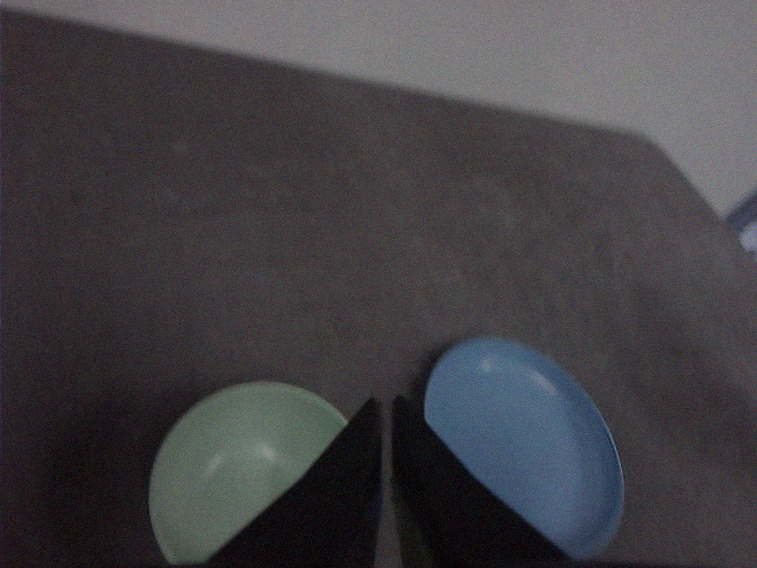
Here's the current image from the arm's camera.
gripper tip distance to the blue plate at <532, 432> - 41.9 centimeters.
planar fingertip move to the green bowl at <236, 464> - 10.6 centimeters to the left, 18.0 centimeters down.
